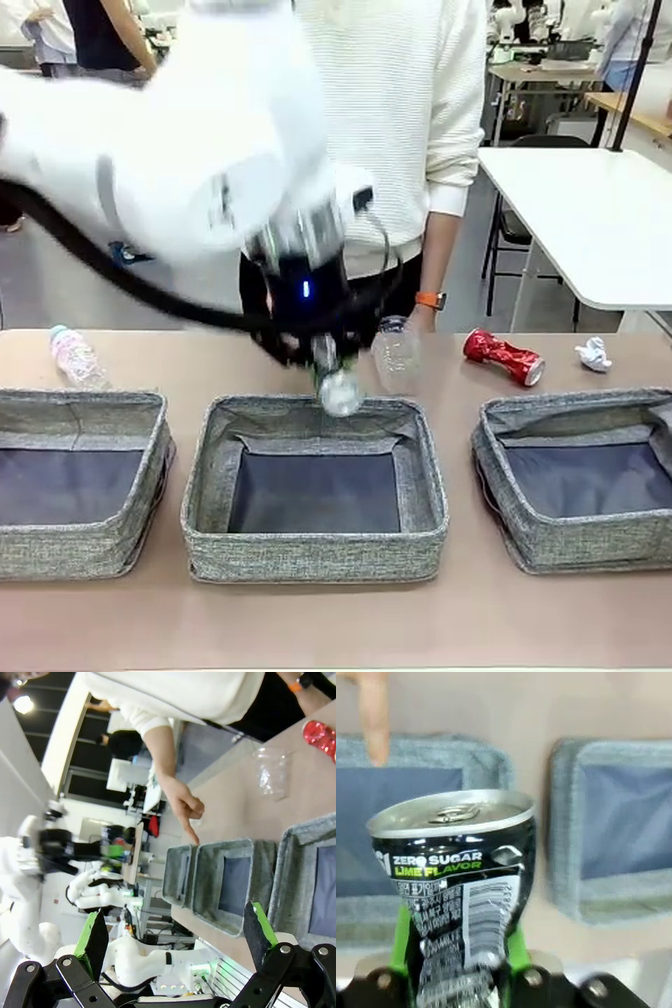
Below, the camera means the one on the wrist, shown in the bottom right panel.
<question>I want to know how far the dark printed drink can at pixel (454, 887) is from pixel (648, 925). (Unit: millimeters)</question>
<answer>Around 604 millimeters.</answer>
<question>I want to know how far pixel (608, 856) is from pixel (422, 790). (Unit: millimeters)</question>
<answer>Around 274 millimeters.</answer>
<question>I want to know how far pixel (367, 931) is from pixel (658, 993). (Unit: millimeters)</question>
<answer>Around 1965 millimeters.</answer>
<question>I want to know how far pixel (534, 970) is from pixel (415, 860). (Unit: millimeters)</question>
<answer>Around 45 millimeters.</answer>
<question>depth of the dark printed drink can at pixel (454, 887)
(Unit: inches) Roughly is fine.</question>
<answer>The dark printed drink can at pixel (454, 887) sits about 4 inches away.</answer>
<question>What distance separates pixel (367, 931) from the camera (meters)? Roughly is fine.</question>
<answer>About 0.45 meters.</answer>
